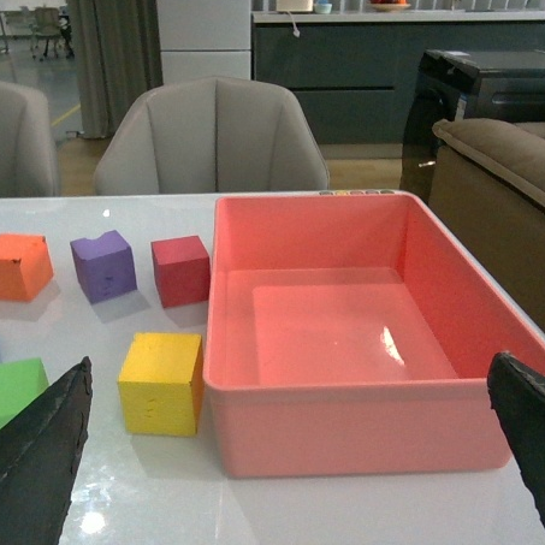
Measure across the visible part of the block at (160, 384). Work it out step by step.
True span ≈ 8.4 cm
Edge pixels: (160, 333), (160, 433)
Span in pixels = 433 - 333 = 100 px
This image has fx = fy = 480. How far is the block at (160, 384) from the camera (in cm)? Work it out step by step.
Depth = focal length · true span / span in pixels = 480 · 8.4 / 100 = 40.3 cm
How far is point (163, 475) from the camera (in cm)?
38.0
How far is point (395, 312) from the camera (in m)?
0.554
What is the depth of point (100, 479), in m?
0.377
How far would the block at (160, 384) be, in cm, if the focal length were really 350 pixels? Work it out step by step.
Depth = focal length · true span / span in pixels = 350 · 8.4 / 100 = 29.4 cm
